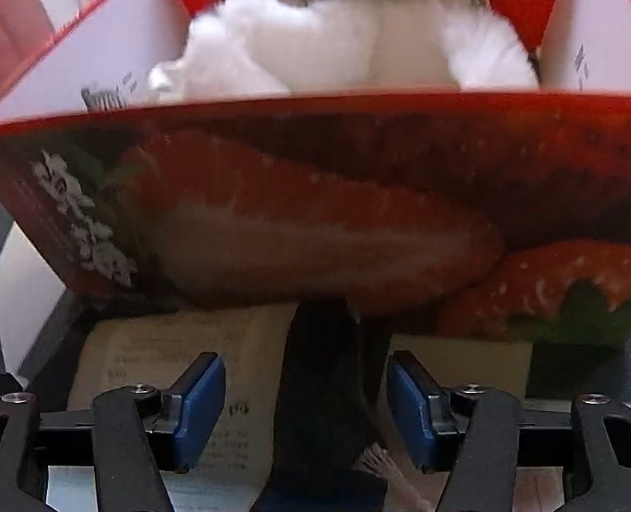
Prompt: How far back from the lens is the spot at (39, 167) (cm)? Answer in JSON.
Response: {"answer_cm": 22.8}

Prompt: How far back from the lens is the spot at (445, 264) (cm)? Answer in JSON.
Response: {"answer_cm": 20.5}

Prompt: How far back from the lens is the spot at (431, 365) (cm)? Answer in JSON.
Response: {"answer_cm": 24.1}

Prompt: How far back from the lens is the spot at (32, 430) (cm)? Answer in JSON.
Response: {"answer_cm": 7.8}

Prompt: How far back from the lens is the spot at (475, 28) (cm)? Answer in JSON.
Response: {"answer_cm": 27.7}

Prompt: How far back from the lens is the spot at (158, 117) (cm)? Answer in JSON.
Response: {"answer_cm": 18.5}

